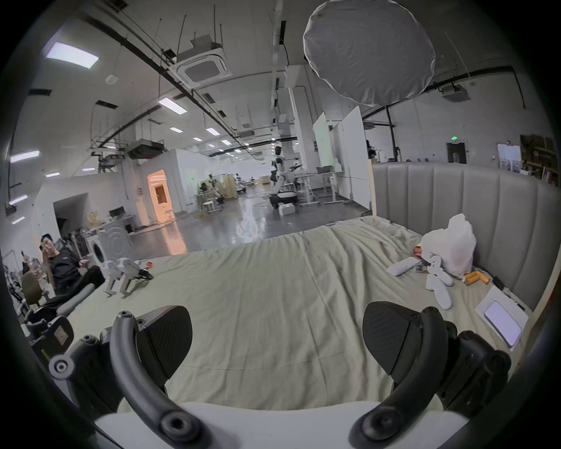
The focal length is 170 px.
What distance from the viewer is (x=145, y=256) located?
264.3 cm

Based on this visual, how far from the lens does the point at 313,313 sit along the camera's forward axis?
0.407 metres

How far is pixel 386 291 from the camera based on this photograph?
408mm

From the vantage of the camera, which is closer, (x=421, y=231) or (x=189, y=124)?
(x=421, y=231)

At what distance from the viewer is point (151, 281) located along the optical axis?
2.250ft

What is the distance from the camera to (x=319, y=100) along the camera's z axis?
4893 mm

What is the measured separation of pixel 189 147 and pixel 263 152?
11.535 ft

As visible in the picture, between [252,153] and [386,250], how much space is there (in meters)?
7.144

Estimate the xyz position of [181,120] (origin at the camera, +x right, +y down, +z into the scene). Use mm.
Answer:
(-4165, -4407, 5285)

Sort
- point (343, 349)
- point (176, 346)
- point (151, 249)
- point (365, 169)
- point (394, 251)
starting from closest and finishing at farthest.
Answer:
point (176, 346)
point (343, 349)
point (394, 251)
point (365, 169)
point (151, 249)

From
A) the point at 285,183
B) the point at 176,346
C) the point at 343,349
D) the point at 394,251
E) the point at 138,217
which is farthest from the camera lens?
the point at 138,217

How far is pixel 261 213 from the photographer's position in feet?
13.481

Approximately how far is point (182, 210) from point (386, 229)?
7.190m

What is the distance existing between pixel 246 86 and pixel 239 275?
23.219 feet

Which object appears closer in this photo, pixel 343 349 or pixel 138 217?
pixel 343 349

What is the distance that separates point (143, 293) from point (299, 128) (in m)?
6.131

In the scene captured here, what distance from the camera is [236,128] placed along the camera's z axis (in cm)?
683.3

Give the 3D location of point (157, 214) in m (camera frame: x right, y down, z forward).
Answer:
(-5.344, -0.443, 5.935)

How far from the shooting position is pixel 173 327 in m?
0.067

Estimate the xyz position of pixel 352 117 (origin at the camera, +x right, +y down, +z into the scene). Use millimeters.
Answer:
(1224, -1832, 2278)

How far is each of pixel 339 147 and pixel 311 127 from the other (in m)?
2.492

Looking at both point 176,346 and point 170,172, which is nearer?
point 176,346

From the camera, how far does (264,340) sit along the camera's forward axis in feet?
1.144
